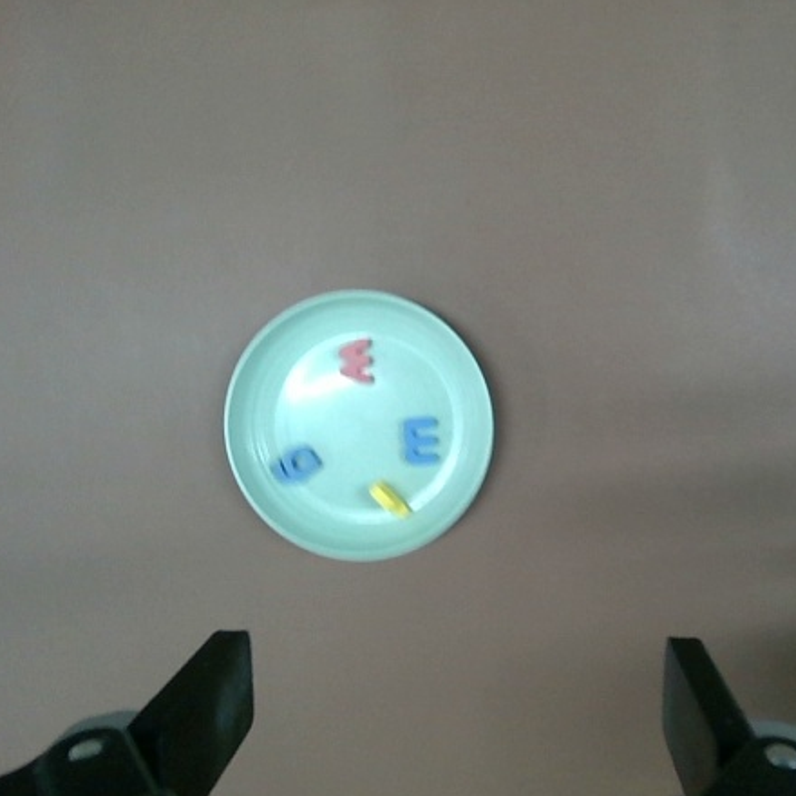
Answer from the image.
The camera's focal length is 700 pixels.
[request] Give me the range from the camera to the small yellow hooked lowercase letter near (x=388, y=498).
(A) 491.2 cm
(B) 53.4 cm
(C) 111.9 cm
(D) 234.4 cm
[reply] B
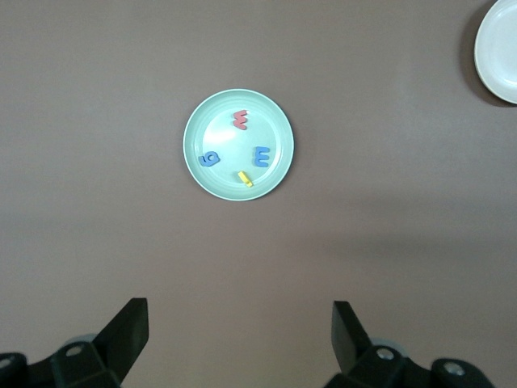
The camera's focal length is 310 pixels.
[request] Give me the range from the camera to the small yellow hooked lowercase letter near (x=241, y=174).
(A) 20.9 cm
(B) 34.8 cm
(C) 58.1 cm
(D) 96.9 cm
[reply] C
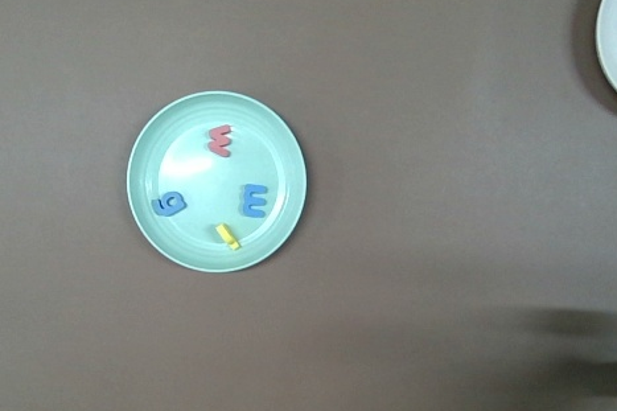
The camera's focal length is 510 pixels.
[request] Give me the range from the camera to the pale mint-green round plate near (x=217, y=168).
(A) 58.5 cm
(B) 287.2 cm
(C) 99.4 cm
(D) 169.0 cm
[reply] A
